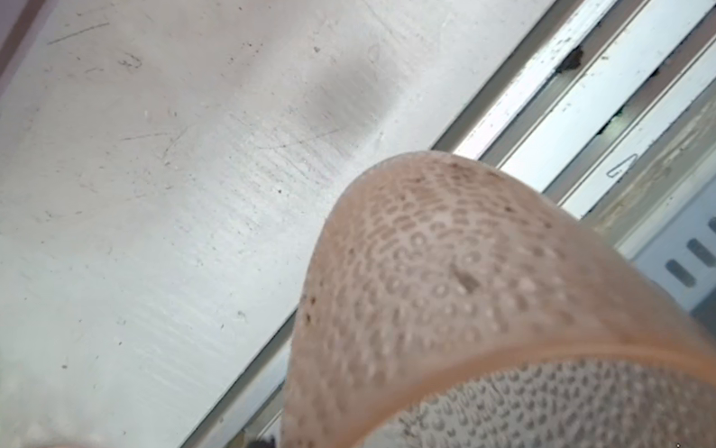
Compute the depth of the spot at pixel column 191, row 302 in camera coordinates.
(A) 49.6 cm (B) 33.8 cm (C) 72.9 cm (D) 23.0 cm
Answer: D
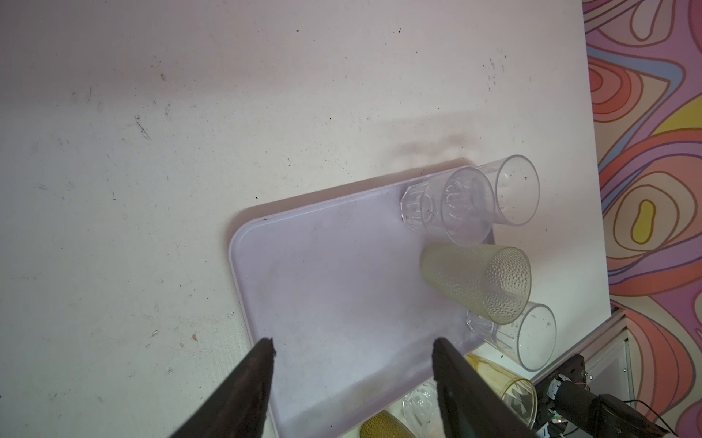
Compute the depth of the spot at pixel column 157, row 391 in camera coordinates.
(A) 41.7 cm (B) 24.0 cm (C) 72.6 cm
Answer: B
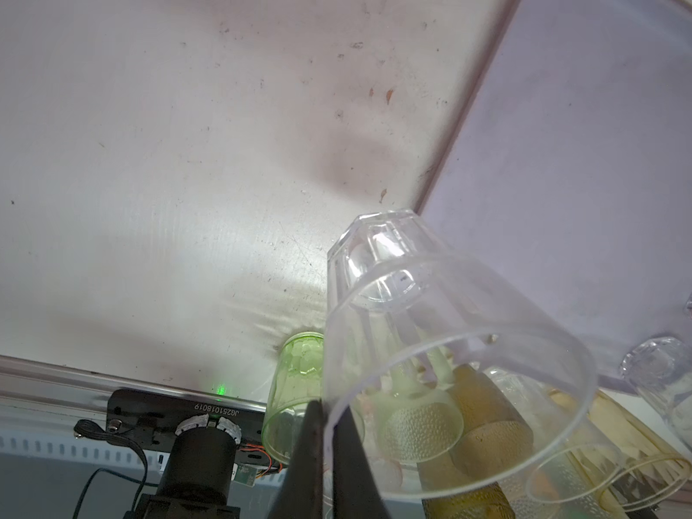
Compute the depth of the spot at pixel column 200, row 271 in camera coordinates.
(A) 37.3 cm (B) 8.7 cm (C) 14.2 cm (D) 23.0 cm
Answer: D
